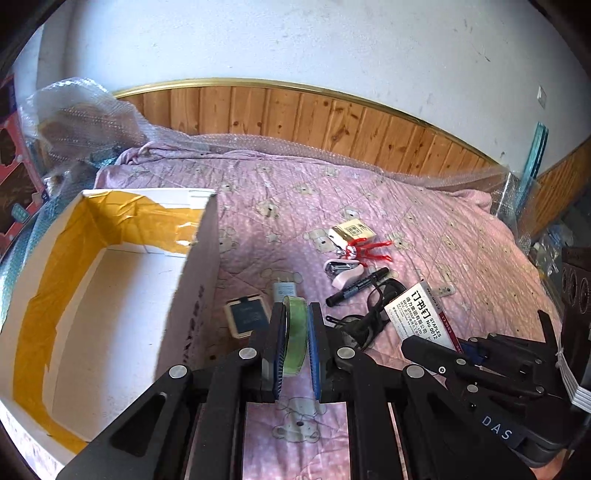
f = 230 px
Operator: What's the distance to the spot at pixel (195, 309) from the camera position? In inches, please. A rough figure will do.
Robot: 8 inches.
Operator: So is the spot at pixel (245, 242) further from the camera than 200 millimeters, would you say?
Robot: Yes.
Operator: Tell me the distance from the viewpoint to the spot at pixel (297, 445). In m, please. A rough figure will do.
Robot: 0.17 meters.
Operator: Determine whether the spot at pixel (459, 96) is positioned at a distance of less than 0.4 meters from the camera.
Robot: No.
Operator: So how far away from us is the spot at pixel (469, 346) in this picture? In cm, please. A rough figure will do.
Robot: 11 centimeters.
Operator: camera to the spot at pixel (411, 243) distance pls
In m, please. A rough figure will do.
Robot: 0.45 meters.
